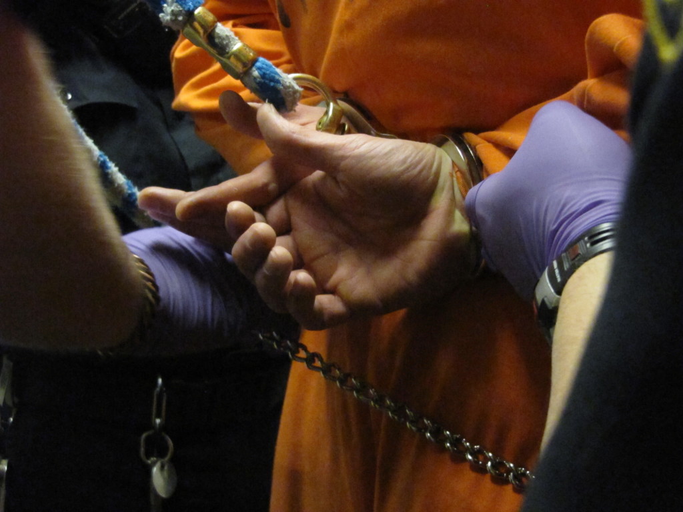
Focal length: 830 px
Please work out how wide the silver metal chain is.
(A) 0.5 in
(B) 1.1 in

(A)

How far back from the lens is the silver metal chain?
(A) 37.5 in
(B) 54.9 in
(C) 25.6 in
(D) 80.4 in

(C)

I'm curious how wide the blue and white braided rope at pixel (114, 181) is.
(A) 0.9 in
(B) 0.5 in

(A)

